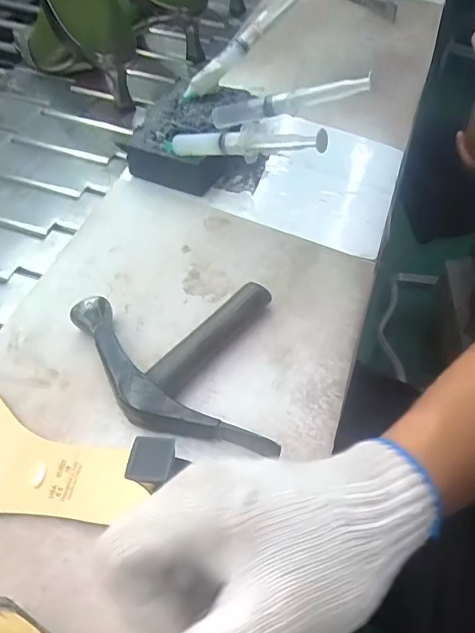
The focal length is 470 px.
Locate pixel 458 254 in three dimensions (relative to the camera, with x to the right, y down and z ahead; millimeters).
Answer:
(537, -149, 1127)

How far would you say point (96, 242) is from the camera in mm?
410

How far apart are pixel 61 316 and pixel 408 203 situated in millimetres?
703

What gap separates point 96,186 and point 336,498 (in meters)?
0.456

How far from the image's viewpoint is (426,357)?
1.156 meters

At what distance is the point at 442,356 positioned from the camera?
3.771 feet

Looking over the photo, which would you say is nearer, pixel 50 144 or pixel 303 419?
pixel 303 419

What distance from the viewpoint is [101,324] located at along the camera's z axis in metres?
0.334

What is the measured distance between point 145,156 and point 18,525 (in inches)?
12.37

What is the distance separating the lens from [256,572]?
172mm

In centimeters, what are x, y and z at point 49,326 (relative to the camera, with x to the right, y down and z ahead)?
(-13.6, 0.8, 35.5)

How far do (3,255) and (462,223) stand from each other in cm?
73.1

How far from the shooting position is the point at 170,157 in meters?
0.429

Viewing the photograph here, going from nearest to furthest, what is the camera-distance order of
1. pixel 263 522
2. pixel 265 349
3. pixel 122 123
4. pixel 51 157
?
pixel 263 522 < pixel 265 349 < pixel 51 157 < pixel 122 123

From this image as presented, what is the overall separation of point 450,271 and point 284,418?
1.026 meters

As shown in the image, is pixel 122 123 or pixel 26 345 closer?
pixel 26 345

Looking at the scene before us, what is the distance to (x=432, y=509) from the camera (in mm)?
201

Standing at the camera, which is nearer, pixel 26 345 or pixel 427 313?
pixel 26 345

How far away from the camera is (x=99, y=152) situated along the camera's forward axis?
59.0cm

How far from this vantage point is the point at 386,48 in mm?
656

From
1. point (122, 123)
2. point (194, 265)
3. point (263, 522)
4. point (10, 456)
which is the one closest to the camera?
point (263, 522)

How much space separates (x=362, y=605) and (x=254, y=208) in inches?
13.27

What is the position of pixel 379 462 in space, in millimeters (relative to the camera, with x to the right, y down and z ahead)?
(66, 68, 209)
